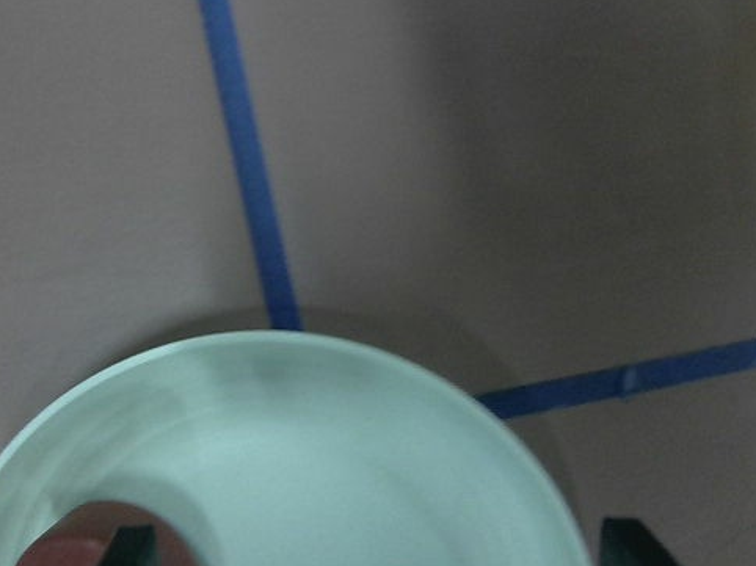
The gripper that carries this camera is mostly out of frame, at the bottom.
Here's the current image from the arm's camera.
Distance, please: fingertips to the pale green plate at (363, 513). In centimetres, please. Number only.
7.9
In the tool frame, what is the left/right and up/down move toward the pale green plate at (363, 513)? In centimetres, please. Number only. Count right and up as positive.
[0.2, -2.7]
